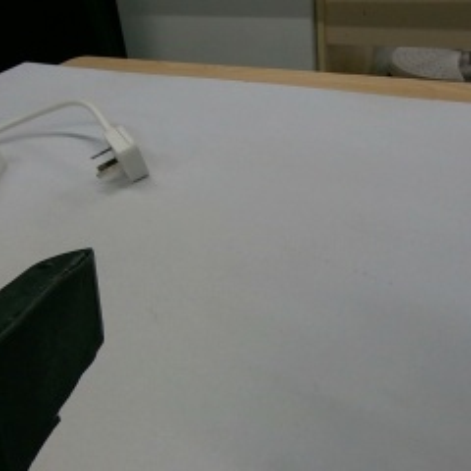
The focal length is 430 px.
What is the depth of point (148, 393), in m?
0.195
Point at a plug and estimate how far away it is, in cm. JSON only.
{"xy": [122, 159], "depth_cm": 32.3}
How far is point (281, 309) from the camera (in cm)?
22.3
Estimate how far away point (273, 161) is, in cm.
33.8
